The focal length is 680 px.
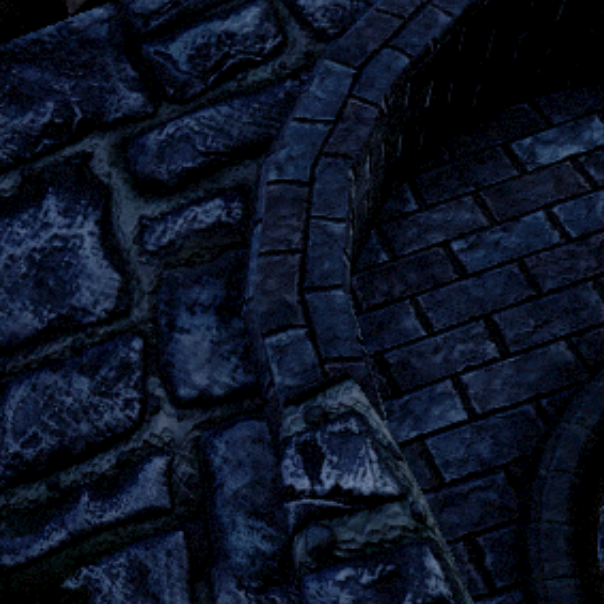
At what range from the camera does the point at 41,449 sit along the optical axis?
2.13 m

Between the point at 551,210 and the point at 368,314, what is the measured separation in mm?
956

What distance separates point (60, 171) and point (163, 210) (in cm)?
48

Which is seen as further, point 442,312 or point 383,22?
point 442,312

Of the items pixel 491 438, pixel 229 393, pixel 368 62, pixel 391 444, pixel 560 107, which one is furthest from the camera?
pixel 560 107

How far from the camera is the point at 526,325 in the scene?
3.11m

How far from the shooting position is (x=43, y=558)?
2.01 metres

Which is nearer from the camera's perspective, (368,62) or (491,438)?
(368,62)

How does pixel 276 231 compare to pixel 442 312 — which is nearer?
pixel 276 231

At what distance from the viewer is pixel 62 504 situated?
6.77ft

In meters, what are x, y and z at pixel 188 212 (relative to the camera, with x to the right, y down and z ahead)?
(-0.42, -0.33, 2.44)

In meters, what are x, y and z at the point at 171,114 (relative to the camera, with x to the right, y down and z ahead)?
(-0.52, -0.75, 2.61)

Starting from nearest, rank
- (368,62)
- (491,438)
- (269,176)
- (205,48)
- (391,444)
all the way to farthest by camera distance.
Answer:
1. (391,444)
2. (269,176)
3. (368,62)
4. (205,48)
5. (491,438)

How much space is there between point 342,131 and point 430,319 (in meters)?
1.03

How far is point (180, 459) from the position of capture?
2.11 meters

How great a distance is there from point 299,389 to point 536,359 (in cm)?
132

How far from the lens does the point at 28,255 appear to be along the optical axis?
239 cm

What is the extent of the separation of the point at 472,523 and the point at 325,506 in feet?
3.67

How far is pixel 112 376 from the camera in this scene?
7.26ft

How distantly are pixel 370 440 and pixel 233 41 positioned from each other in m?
1.69

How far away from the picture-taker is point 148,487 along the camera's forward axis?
2.08 meters

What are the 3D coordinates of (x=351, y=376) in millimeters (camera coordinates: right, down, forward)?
(124, 213, 2125)

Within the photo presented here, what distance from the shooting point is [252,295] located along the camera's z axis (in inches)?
87.3
